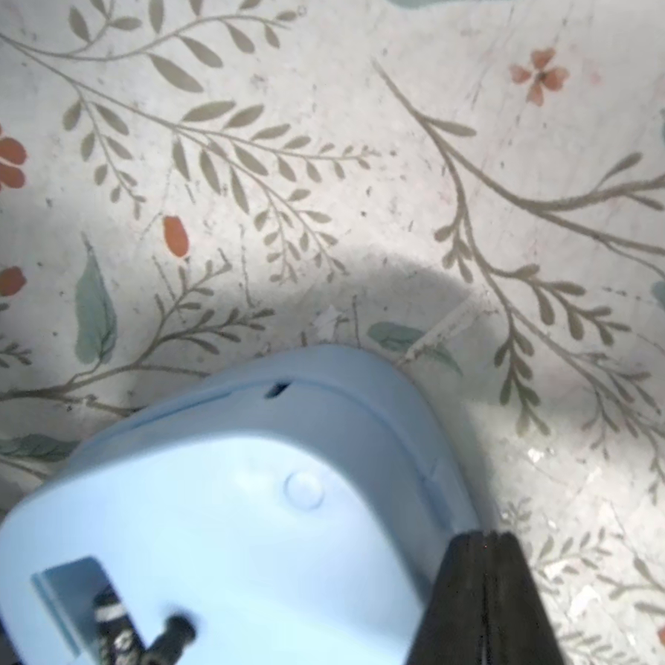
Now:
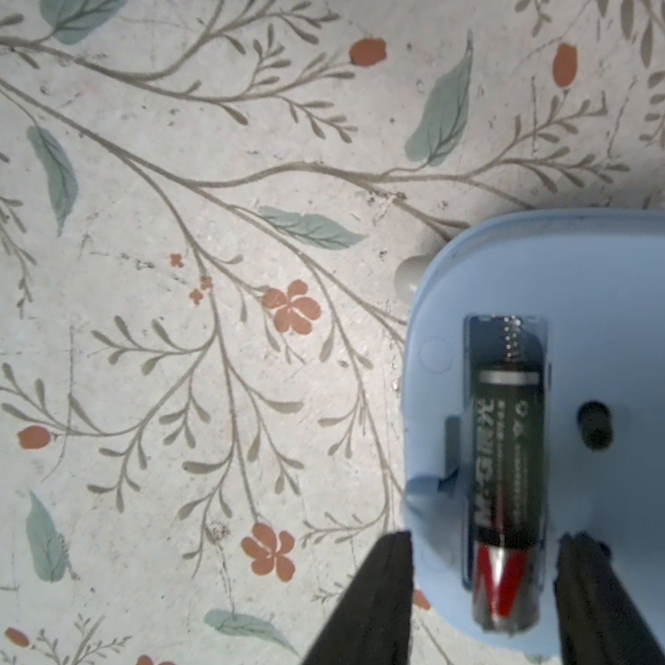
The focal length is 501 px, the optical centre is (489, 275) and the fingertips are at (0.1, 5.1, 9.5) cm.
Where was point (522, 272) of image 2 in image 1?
[72, 519]
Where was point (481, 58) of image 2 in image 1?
[103, 254]
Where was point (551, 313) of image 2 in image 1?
[103, 551]
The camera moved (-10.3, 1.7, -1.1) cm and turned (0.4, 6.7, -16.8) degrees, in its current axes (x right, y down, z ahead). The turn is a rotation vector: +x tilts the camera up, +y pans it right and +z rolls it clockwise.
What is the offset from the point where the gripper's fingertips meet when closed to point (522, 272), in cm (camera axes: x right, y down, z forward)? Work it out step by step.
Same point in image 1: (72, 519)
Lens distortion: small
Without the rotation = (72, 519) rotated by (-0.4, -6.7, 16.8) degrees = (-103, 397)
Shift in x = -103 - 522 = -625 px
Pixels from centre = -103 - 489 = -592 px
Depth = (focal length · move right - pixels from centre · move ahead) / shift = (501 · (-10.3) - (-592) · (-1.1)) / (-625) = (-5160.3 - 651.2) / (-625) = -5811.5 / (-625) = 9.3 cm
Right of the camera = (x - centre x) · depth / focal length = (522 - 489) · 9.3 / 501 = 0.6 cm
Down from the camera = (y - centre y) · depth / focal length = (272 - 275) · 9.3 / 501 = -0.1 cm
From the fingertips = (right, down, depth) - fingertips = (0.6, -0.1, 9.3) - (0.1, 5.1, 9.5) = (0.5, -5.2, -0.2) cm
Between the fingers? no
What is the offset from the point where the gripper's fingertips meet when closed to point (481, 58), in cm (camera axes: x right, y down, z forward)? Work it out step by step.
Same point in image 1: (103, 254)
Lens distortion: small
Without the rotation = (103, 254) rotated by (-0.4, -6.7, 16.8) degrees = (27, 124)
Shift in x = 27 - 481 = -454 px
Pixels from centre = 27 - 489 = -462 px
Depth = (focal length · move right - pixels from centre · move ahead) / shift = (501 · (-10.3) - (-462) · (-1.1)) / (-454) = (-5160.3 - 508.2) / (-454) = -5668.5 / (-454) = 12.5 cm
Right of the camera ≈ -0.2 cm
Down from the camera ≈ -5.0 cm
From the fingertips = (right, down, depth) - fingertips = (-0.2, -5.0, 12.5) - (0.1, 5.1, 9.5) = (-0.3, -10.1, 3.0) cm
Between the fingers? no
